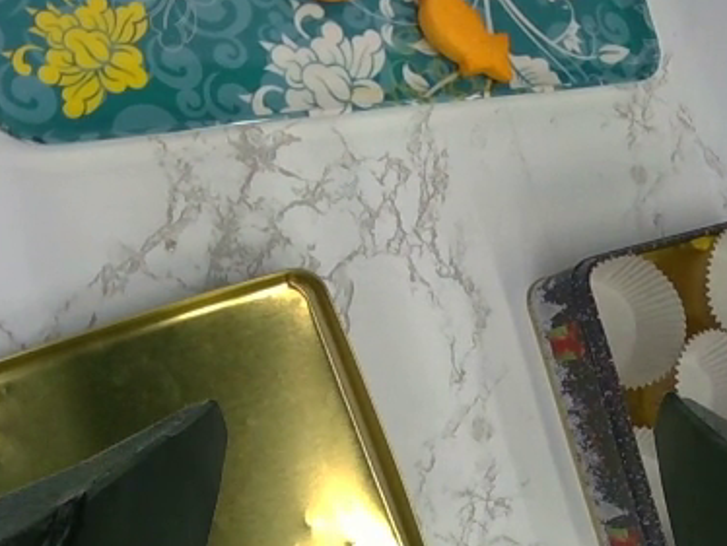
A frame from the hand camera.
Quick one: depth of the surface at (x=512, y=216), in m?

0.425

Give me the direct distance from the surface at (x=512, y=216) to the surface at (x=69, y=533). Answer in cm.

36.0

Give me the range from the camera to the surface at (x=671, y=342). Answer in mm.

404

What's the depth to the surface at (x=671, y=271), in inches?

16.4

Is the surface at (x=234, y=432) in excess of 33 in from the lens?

No.

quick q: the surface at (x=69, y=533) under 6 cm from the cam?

No.

